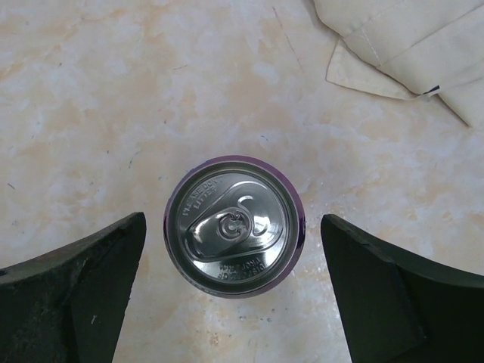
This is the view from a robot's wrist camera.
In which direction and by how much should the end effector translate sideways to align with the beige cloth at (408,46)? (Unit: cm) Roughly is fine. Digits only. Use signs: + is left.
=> -13
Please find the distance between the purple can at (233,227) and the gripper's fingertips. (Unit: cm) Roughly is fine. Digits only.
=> 3
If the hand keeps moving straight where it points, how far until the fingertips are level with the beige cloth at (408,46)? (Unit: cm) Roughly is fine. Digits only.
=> 14
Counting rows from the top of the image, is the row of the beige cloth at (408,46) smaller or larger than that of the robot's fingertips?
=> smaller
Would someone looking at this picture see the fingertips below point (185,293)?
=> no
